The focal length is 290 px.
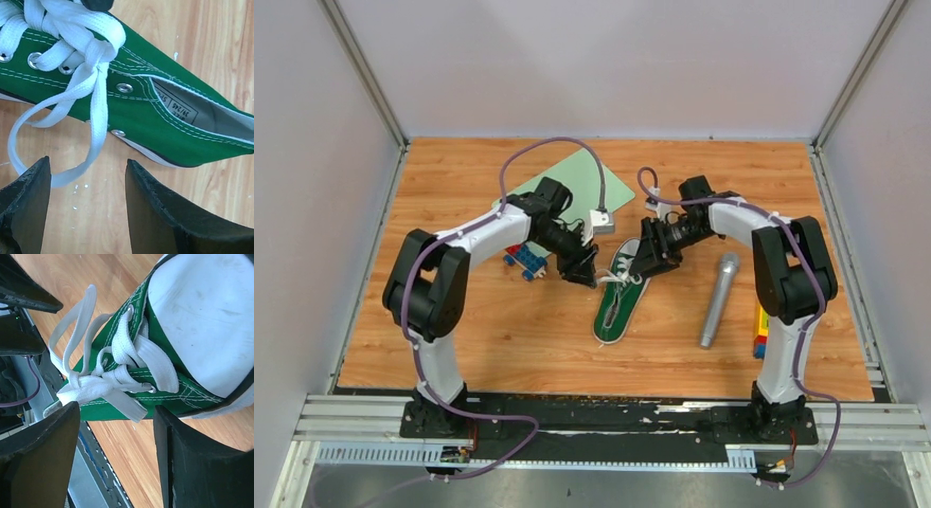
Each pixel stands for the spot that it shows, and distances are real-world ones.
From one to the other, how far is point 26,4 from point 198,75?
161mm

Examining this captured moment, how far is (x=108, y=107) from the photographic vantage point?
0.17 meters

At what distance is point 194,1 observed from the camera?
255 mm

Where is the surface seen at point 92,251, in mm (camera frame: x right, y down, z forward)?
(-27, 95, 217)

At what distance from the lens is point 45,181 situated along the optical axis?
0.398 ft

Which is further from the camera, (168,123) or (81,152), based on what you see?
(81,152)

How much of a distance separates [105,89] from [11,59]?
5.3 cm

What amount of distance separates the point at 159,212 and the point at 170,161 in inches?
4.87

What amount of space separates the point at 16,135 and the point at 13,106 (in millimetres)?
20

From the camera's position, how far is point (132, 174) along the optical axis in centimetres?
12.8

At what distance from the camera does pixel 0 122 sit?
18.6 cm

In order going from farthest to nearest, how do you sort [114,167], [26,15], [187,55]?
[187,55] > [114,167] > [26,15]

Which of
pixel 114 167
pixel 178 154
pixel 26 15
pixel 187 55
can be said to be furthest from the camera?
pixel 187 55

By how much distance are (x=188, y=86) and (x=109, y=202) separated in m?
0.10

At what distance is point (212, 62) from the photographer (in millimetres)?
265

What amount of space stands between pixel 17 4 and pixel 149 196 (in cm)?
11.9

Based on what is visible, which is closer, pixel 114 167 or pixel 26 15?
pixel 26 15

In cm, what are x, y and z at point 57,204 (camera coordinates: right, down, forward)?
(-5.0, 5.7, 20.5)

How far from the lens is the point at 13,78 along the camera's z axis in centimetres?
15.1

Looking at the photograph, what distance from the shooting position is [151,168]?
0.24 meters

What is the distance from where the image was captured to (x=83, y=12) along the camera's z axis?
0.13m

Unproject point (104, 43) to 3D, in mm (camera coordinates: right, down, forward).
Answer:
(-11, -40, 139)

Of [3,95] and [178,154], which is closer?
[3,95]
